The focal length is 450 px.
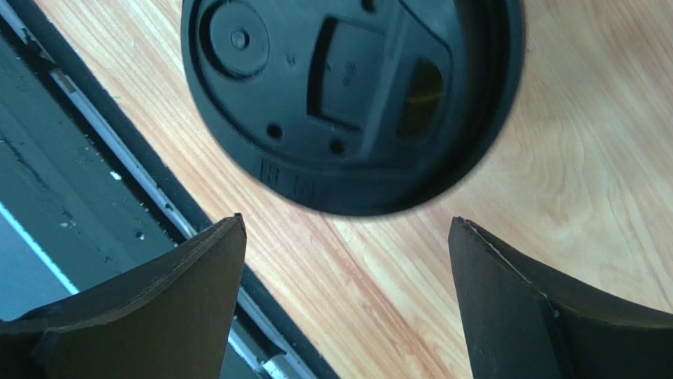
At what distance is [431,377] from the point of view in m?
0.267

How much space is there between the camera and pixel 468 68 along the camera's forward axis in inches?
3.41

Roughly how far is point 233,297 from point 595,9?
6.41 inches

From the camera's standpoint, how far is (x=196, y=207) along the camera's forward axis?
283 millimetres

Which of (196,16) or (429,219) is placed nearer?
(196,16)

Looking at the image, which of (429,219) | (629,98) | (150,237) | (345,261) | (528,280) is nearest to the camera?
(528,280)

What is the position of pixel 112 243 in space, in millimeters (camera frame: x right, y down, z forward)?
(-155, 37, 316)

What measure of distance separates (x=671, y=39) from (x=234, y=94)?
15.6 cm

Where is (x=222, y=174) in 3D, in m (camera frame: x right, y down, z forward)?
(-0.065, -0.009, 0.260)

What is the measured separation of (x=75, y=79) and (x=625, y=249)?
0.311 m

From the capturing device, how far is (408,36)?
0.287 ft

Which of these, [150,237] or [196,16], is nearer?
[196,16]

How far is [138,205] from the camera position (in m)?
0.295

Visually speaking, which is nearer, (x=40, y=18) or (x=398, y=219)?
(x=398, y=219)

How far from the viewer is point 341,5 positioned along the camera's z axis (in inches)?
3.59

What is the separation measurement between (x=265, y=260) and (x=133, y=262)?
4.19 inches

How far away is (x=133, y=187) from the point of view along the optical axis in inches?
11.57

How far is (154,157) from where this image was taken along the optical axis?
278mm

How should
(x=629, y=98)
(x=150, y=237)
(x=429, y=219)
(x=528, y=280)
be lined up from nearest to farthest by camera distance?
(x=528, y=280)
(x=629, y=98)
(x=429, y=219)
(x=150, y=237)

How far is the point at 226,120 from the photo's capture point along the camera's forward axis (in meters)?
0.114

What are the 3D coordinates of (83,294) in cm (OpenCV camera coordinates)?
(-5.0, 2.0, 9.0)

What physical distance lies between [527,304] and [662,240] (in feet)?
0.478

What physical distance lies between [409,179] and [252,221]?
17.9 centimetres
